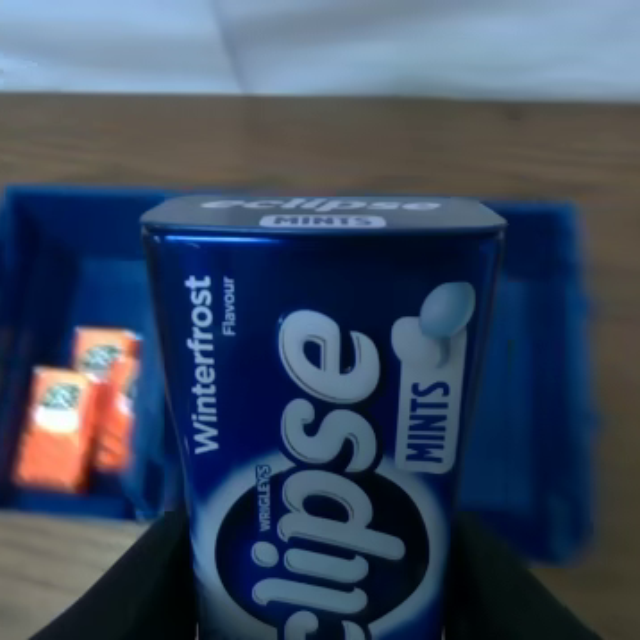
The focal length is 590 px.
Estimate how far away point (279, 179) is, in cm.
39.5
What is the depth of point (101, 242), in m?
0.349
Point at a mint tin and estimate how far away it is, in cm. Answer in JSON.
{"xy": [328, 388], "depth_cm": 6.3}
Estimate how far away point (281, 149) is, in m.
0.402
